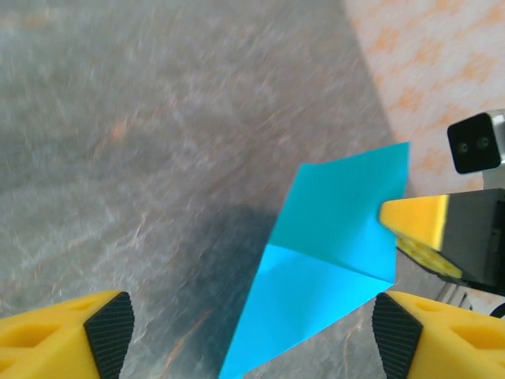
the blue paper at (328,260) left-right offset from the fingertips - 4.8 centimetres to the right
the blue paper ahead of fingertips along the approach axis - 8.9 centimetres
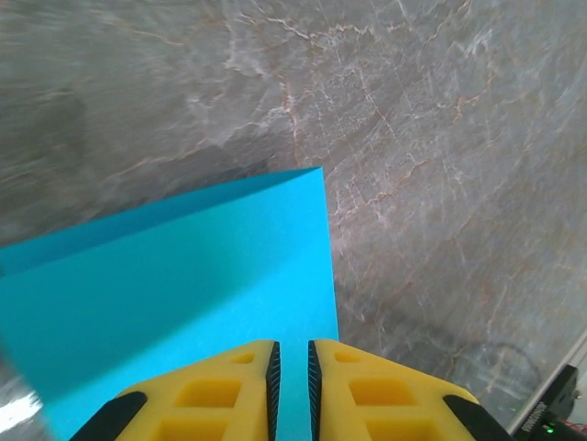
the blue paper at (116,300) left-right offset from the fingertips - 4.2 centimetres to the left
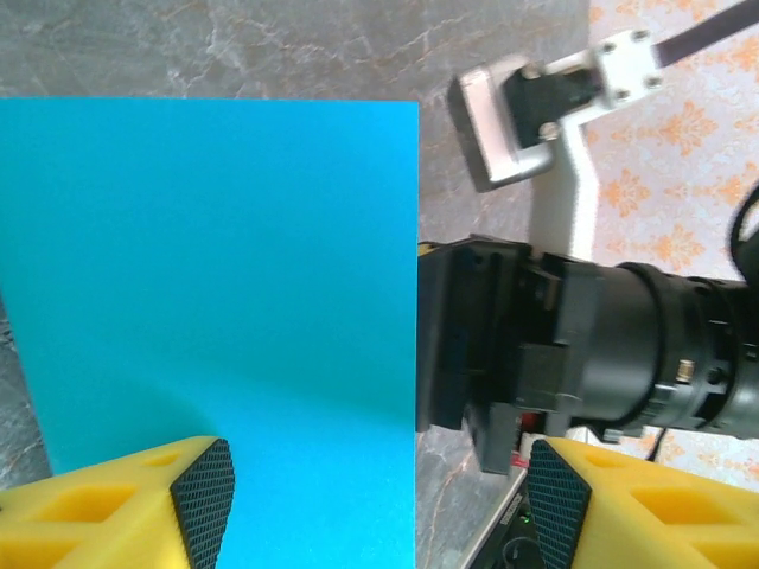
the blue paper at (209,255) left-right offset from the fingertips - 3.1 centimetres to the left
